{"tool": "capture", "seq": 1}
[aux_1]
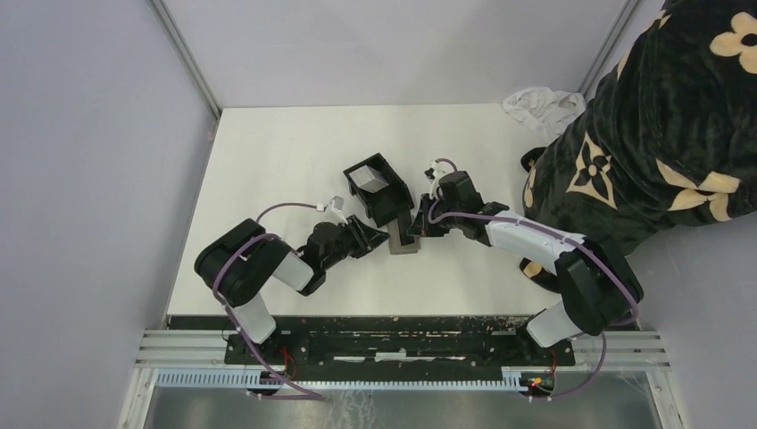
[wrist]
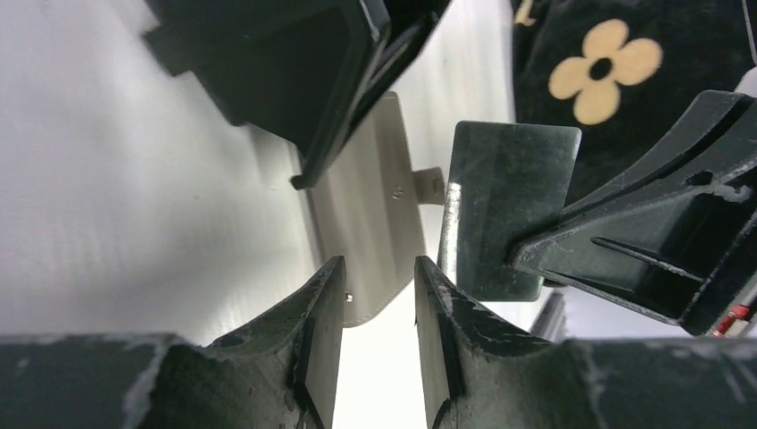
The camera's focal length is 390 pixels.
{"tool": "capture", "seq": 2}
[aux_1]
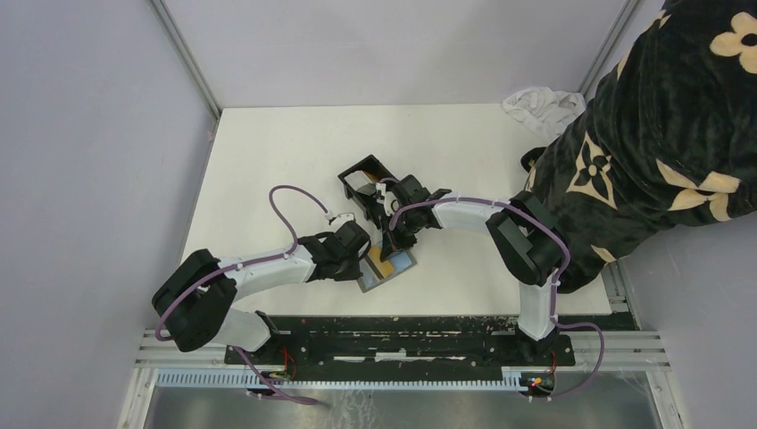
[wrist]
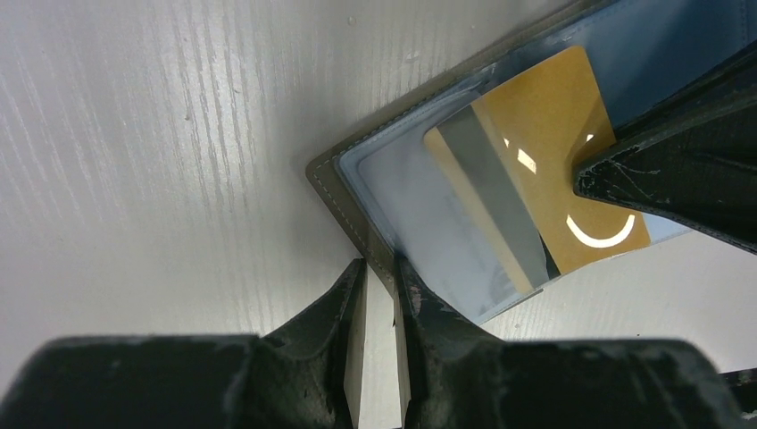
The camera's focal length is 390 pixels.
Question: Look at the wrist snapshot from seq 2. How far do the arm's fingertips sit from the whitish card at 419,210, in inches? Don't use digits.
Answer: one inch

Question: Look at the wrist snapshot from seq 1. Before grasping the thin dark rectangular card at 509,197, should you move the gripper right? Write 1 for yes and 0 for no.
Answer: 1

